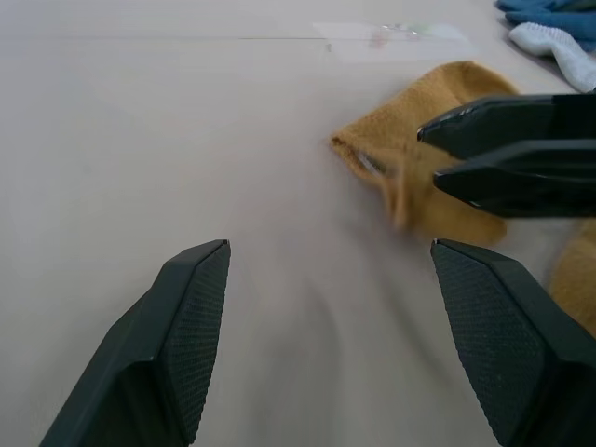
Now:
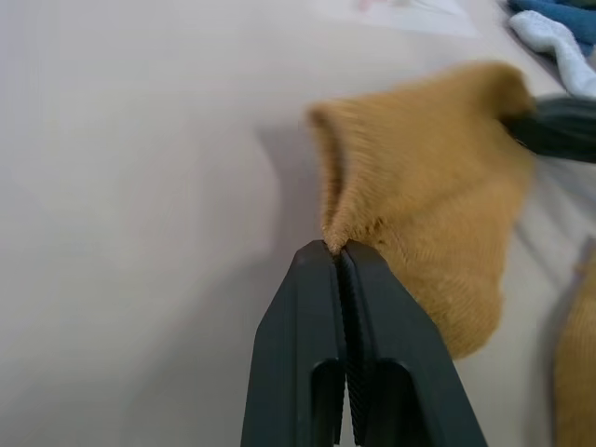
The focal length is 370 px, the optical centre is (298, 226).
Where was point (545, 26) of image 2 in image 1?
[541, 34]
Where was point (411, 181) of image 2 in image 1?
[426, 165]
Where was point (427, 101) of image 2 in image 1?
[433, 110]
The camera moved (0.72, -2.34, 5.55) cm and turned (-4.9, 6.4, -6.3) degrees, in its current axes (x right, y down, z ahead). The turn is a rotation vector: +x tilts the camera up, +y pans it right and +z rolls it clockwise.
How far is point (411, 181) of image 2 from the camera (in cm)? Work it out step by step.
Match in image 1: (426, 165)
Lens distortion: small
Corrected for the turn = (426, 165) rotated by (4.9, -6.4, 6.3) degrees = (390, 147)
Shift in y = 147 - 181 = -34 px
Pixels from centre = 147 - 226 = -79 px
Depth = (focal length * move down - pixels from centre * move ahead) / shift = (370 * (-2.34) - (-79) * 5.55) / (-34) = (-865.8 - (-438.45)) / (-34) = -427.35 / (-34) = 12.6 cm
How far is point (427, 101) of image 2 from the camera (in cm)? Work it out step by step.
Match in image 1: (433, 110)
Lens distortion: small
Corrected for the turn = (433, 110) rotated by (4.9, -6.4, 6.3) degrees = (404, 93)
Shift in x = 404 - 427 = -23 px
Pixels from centre = 404 - 298 = 106 px
Depth = (focal length * move right - pixels from centre * move ahead) / shift = (370 * 0.72 - 106 * 5.55) / (-23) = (266.4 - 588.3) / (-23) = -321.9 / (-23) = 14.0 cm
